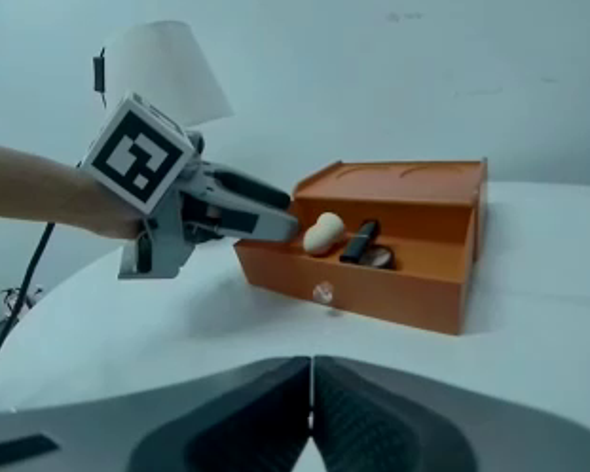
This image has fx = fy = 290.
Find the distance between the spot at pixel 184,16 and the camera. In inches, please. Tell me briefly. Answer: Roughly 19.5 inches.
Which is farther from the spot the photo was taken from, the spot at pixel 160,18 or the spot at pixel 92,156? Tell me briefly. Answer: The spot at pixel 160,18 is the farther one.
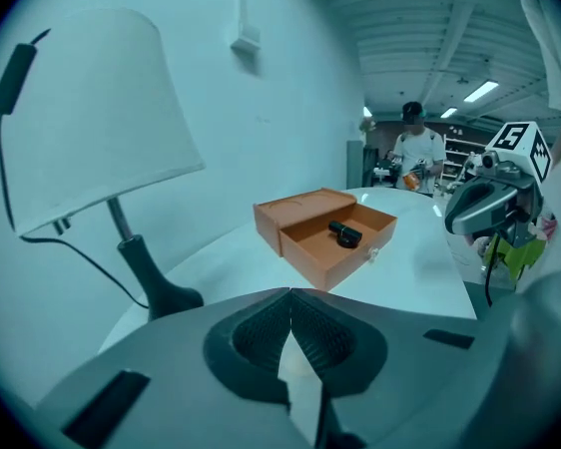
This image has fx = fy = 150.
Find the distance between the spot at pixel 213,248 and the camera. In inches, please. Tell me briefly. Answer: Roughly 14.2 inches.
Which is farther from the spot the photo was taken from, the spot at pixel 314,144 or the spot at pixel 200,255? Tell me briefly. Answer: The spot at pixel 314,144 is the farther one.
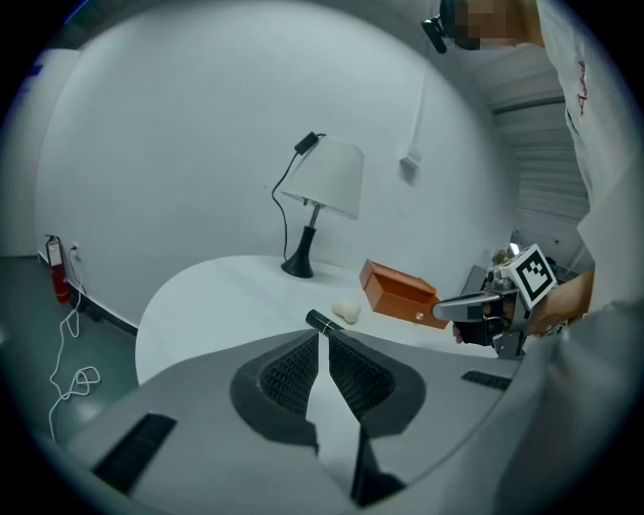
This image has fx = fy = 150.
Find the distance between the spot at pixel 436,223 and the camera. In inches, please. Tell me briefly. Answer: Roughly 28.4 inches.
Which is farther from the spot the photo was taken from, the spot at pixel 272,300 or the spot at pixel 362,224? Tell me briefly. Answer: The spot at pixel 362,224 is the farther one.
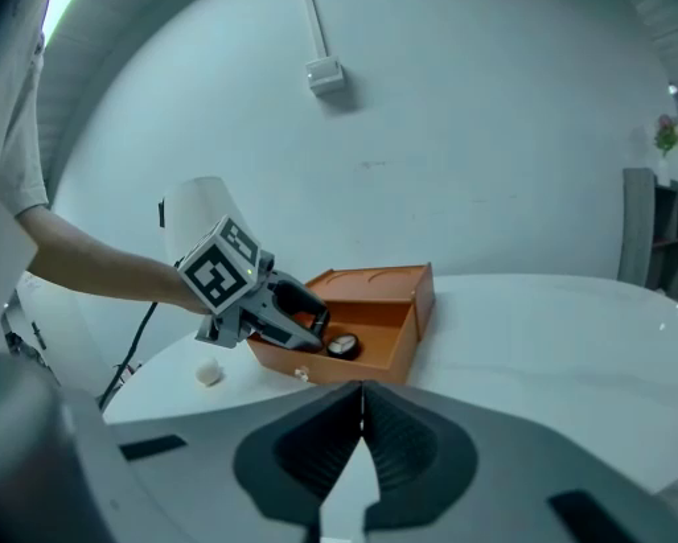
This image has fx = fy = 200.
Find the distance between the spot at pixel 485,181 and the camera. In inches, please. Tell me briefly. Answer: Roughly 16.4 inches.
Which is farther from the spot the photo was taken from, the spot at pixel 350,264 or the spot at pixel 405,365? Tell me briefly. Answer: The spot at pixel 350,264 is the farther one.
